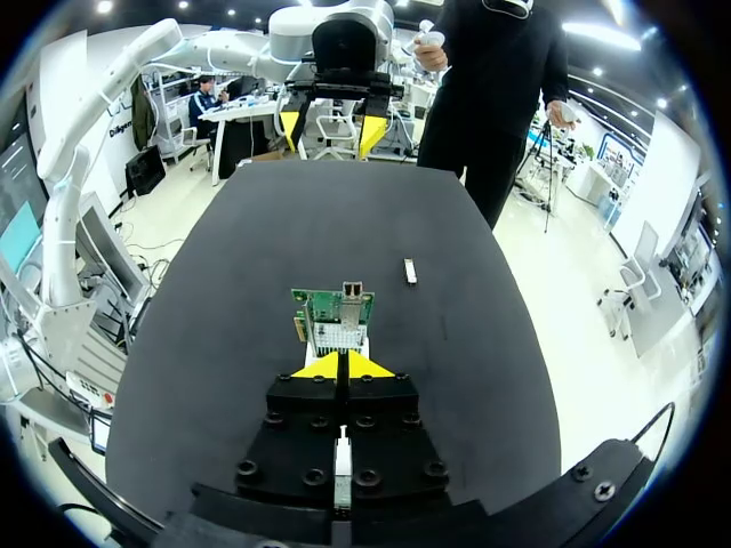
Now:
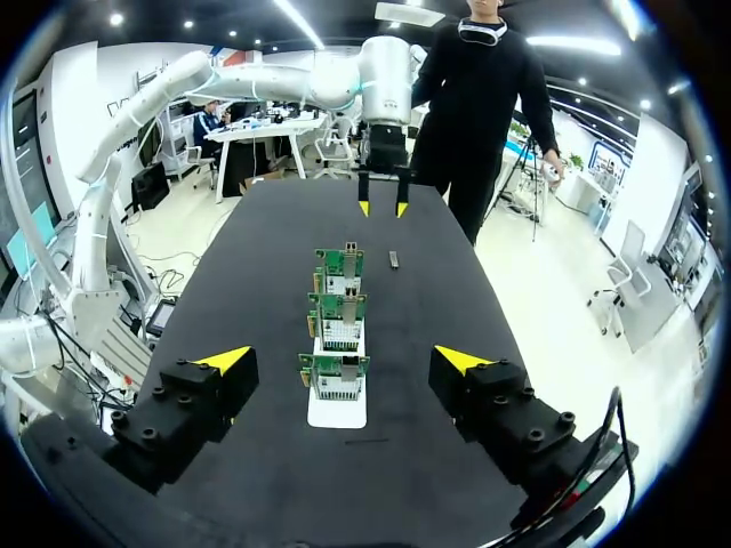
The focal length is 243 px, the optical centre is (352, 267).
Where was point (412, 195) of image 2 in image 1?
[429, 181]
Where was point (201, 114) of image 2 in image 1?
[197, 94]
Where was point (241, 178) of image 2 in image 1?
[238, 159]
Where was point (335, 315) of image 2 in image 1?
moved
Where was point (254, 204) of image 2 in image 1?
[238, 192]
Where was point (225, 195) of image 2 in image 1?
[222, 177]
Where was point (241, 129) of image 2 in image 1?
[237, 107]
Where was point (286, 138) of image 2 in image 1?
hidden
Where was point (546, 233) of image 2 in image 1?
[557, 224]
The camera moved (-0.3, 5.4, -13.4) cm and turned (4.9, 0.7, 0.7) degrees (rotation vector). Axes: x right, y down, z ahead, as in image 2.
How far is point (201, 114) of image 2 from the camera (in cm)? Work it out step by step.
In image 1: (197, 94)
Lens distortion: too large to triangulate
Estimated depth ≈ 214.8 cm
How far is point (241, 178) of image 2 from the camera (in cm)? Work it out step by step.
In image 1: (238, 159)
Lens distortion: too large to triangulate
Estimated depth ≈ 227.9 cm
